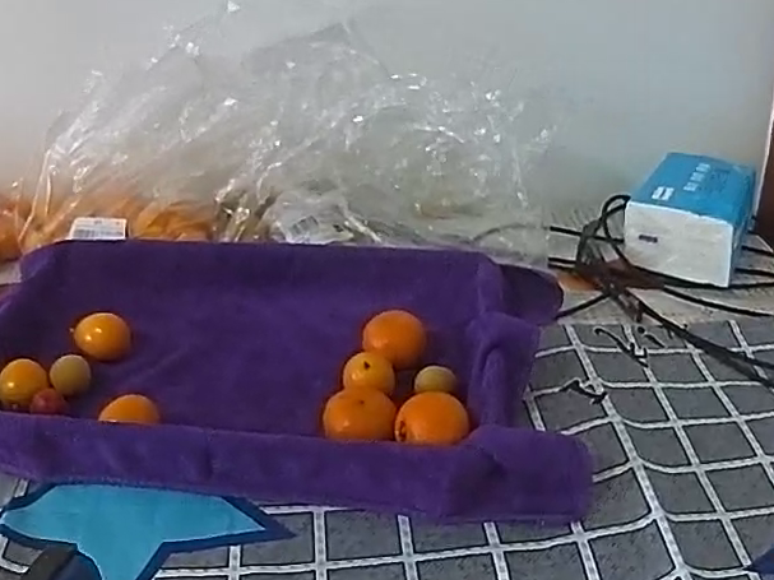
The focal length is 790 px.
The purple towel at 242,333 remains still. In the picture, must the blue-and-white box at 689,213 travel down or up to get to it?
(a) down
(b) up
(a) down
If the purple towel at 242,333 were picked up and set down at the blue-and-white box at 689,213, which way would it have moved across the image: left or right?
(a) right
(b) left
(a) right
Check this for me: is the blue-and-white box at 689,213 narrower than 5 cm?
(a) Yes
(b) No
(b) No
